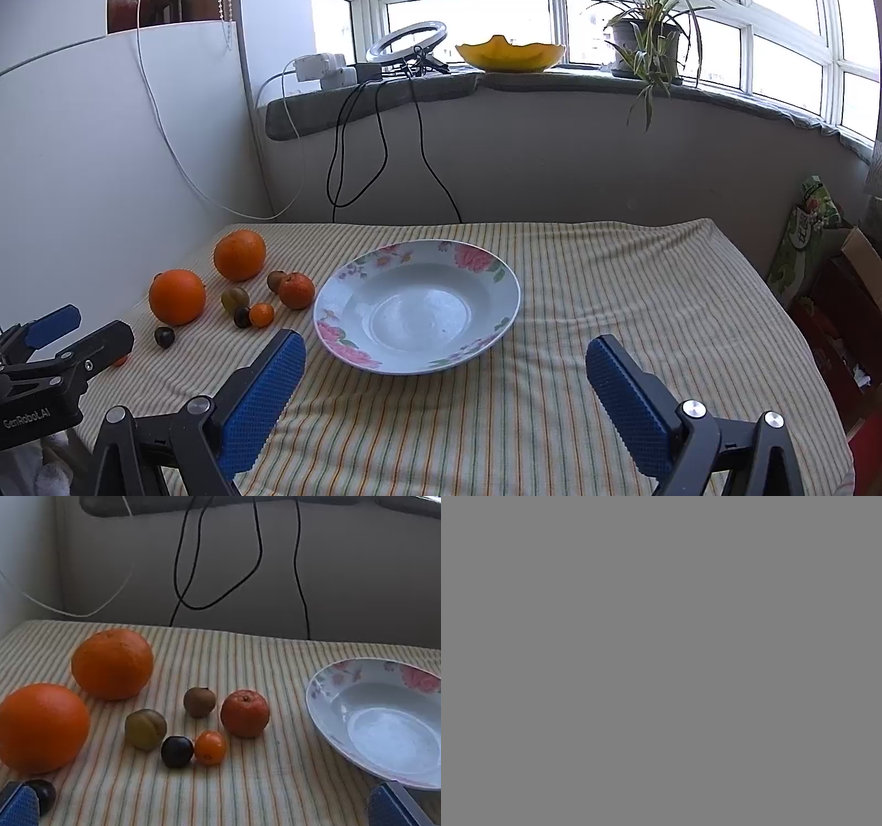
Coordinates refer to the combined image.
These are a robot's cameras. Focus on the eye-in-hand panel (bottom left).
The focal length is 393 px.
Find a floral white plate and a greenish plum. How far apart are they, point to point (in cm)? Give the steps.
Floral white plate: pixel (401, 731), depth ≈ 31.9 cm
Greenish plum: pixel (144, 729), depth ≈ 29.3 cm
Offset in the image plane ≈ 22.4 cm
Depth offset = 31.9 - 29.3 = 2.6 cm
Distance = √(offset in the image plane² + depth offset²) = √(22.4² + 2.6²) = 22.6 cm
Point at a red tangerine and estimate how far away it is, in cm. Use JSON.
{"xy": [245, 713], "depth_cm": 30.6}
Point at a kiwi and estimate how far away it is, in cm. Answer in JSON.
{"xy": [198, 701], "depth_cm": 33.2}
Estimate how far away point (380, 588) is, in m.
0.58
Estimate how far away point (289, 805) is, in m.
0.25
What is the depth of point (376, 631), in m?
0.62
